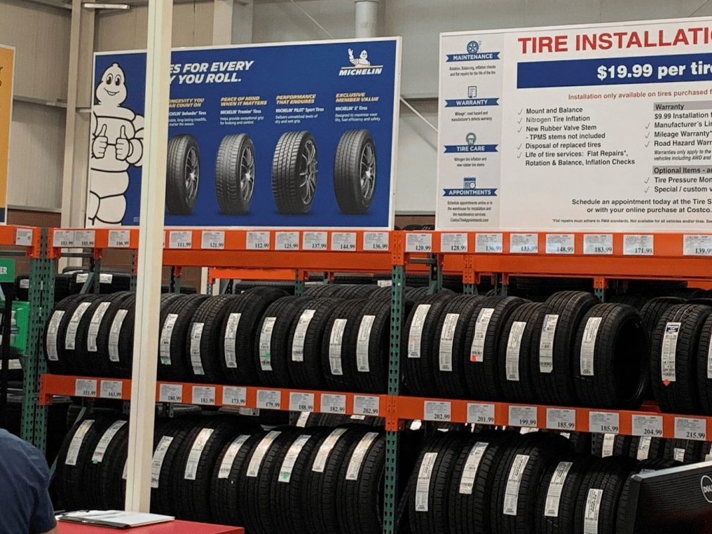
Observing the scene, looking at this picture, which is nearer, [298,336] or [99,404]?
[298,336]

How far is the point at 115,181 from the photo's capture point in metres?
9.53

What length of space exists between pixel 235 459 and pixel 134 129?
2.68m

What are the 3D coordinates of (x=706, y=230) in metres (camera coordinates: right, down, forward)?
(1.84, -0.20, 6.95)

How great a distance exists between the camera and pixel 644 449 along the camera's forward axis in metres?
7.91

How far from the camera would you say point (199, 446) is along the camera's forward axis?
831 cm

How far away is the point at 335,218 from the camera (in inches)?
333

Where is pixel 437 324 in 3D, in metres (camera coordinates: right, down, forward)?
(0.46, 0.32, 7.45)

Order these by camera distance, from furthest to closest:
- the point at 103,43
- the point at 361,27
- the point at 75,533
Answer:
the point at 103,43
the point at 361,27
the point at 75,533

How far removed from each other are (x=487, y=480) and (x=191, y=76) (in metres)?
3.65

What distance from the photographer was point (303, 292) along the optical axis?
28.2 feet

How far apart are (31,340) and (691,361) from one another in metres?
4.58

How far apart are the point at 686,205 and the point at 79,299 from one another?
4.11m

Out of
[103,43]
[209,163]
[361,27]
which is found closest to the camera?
[209,163]

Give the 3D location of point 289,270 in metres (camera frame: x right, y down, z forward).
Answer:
(-0.54, 0.03, 11.31)

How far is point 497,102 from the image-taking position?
7.85m

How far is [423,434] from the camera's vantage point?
7982 mm

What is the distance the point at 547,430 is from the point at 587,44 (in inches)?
85.5

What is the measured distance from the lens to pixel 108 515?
4995 mm

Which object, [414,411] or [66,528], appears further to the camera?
[414,411]

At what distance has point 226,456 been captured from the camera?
8.17 meters

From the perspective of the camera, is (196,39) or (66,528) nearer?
(66,528)

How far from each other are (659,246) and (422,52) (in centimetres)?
1016
